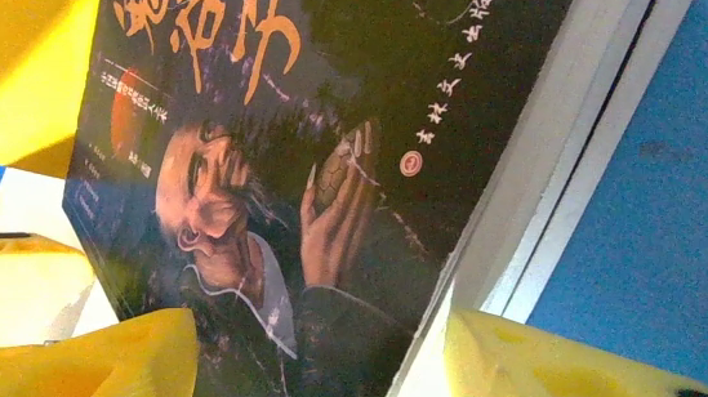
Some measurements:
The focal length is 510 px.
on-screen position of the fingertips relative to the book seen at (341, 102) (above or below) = Below.
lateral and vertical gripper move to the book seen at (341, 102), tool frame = Right by 0.4 cm / up by 3.4 cm.
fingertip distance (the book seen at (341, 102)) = 4.6 cm.
